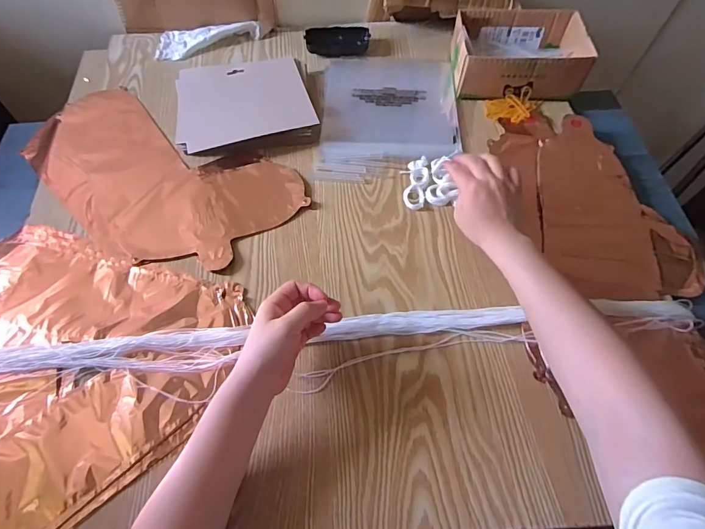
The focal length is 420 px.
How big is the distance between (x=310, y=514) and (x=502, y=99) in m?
0.635

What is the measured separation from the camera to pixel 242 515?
15.12 inches

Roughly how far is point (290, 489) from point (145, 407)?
6.90 inches

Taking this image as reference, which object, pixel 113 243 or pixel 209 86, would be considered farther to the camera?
pixel 209 86

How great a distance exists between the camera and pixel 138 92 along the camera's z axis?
2.240 feet

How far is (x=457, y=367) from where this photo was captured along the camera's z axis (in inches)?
18.52

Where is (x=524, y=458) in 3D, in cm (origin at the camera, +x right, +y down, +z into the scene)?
(16.8, 19.1, 43.0)

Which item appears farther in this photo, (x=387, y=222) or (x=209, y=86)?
(x=209, y=86)

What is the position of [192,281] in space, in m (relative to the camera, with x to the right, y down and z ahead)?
(-0.200, 0.021, 0.504)

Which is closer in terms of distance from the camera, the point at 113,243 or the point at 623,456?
the point at 623,456

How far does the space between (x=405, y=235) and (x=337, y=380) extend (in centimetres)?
21.0

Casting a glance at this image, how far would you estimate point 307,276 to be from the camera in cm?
51.9

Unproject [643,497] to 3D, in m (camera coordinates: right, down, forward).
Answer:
(0.193, 0.155, 0.298)

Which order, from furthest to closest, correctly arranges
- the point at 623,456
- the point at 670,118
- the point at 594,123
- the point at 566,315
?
the point at 670,118 → the point at 594,123 → the point at 566,315 → the point at 623,456

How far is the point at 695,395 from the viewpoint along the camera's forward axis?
482 millimetres

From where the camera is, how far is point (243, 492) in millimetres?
394

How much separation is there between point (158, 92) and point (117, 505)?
610 millimetres

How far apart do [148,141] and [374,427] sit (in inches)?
20.96

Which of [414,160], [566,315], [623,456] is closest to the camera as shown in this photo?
[623,456]

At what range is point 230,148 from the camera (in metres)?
0.622

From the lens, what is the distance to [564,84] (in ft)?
2.169

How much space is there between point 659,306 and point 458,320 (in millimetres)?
229

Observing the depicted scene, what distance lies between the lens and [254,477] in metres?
0.401
